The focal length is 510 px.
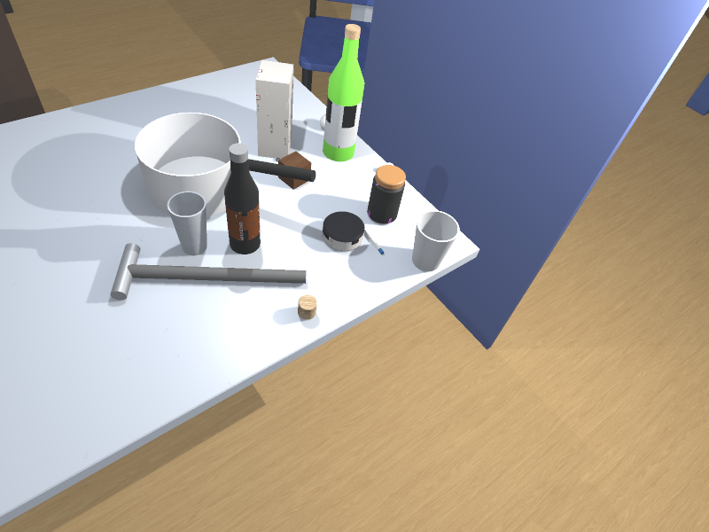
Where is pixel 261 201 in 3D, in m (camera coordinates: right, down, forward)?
(-0.199, -0.137, 1.087)

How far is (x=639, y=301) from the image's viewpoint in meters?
2.04

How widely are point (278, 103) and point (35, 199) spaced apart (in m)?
0.52

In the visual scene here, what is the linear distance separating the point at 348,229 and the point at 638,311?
152.1 cm

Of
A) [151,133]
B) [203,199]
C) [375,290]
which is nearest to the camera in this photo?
[203,199]

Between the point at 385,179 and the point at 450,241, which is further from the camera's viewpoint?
the point at 385,179

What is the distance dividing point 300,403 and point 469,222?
0.78 metres

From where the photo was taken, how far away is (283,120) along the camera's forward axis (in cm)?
110.0

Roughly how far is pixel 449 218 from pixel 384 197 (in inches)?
5.47

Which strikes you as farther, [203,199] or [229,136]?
[229,136]

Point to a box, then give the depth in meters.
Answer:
(274, 108), 1.079 meters

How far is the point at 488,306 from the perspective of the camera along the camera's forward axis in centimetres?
170.2

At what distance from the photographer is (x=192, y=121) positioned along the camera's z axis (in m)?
1.08

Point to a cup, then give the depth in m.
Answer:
(428, 247), 0.954 m

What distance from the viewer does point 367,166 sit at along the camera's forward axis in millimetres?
1203

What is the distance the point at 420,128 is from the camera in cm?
161.9

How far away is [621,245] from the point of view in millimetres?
2236

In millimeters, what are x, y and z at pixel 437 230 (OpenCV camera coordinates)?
(164, -71, 1011)

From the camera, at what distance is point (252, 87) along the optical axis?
4.433ft

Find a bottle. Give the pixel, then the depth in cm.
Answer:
(344,101), 107.7 cm
